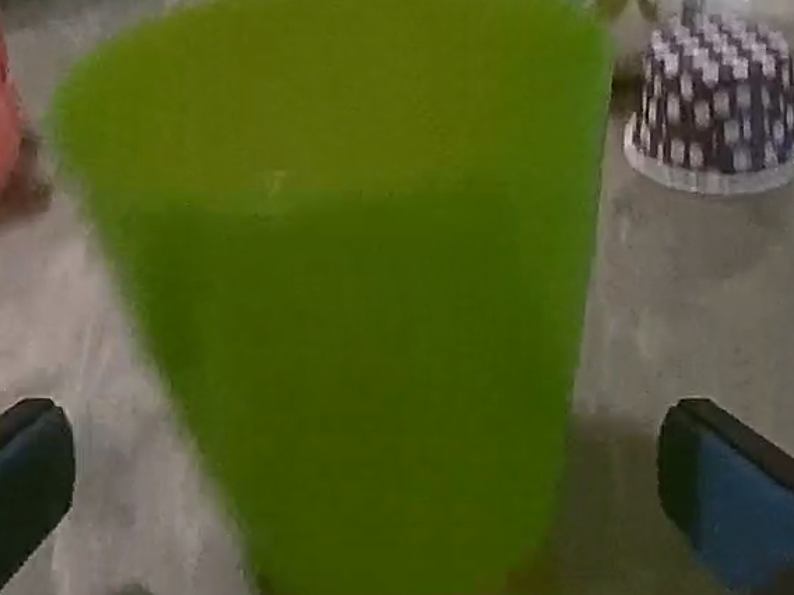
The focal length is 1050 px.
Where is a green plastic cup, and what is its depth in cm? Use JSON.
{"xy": [421, 208], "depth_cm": 10.7}
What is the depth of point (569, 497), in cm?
16.3
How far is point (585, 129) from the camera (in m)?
0.119
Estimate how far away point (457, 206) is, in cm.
10.8
